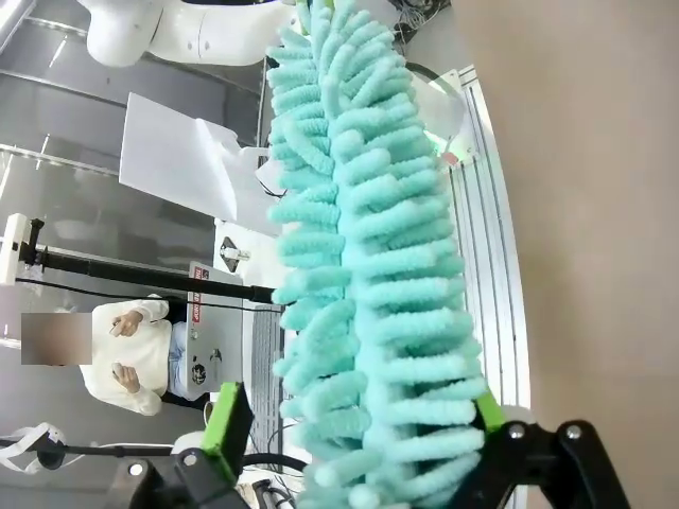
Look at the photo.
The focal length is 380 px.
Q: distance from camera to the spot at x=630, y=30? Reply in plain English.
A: From the viewpoint of this photo, the spot at x=630, y=30 is 0.356 m away.
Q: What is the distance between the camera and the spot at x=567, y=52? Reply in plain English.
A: The distance from the camera to the spot at x=567, y=52 comes out to 0.442 m.
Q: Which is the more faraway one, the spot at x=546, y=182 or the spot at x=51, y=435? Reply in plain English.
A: Between the spot at x=546, y=182 and the spot at x=51, y=435, the more distant from the lens is the spot at x=51, y=435.
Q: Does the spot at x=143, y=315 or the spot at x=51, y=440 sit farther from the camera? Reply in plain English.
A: In this photo, of the spot at x=143, y=315 and the spot at x=51, y=440, the more distant one is the spot at x=143, y=315.
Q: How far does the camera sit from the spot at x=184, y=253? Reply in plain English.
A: The spot at x=184, y=253 has a depth from the camera of 2.608 m.
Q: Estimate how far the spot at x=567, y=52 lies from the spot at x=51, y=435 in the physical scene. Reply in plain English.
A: The Euclidean distance from the spot at x=51, y=435 to the spot at x=567, y=52 measures 1.520 m.
